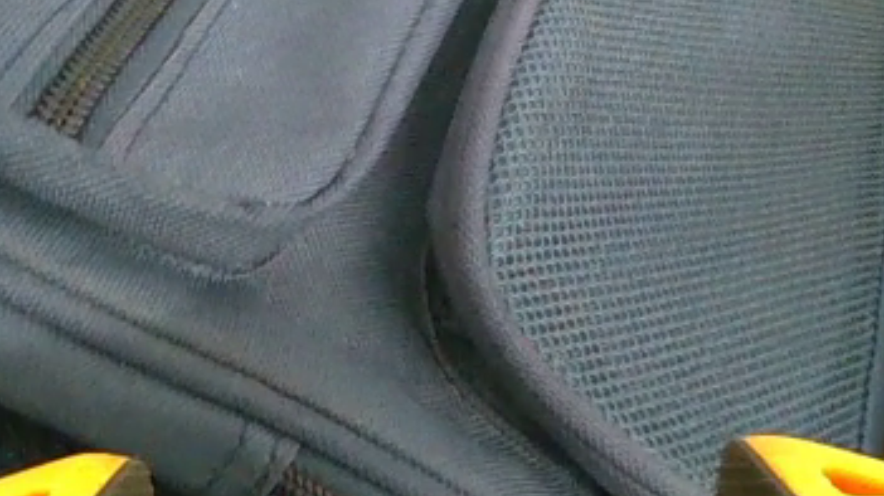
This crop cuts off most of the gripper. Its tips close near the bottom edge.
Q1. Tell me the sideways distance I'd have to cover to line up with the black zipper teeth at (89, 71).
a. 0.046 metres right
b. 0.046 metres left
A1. b

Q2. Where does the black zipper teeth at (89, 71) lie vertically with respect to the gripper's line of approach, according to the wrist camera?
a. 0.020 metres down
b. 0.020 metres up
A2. b

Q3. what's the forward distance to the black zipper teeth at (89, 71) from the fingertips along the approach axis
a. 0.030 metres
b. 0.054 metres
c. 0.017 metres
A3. b

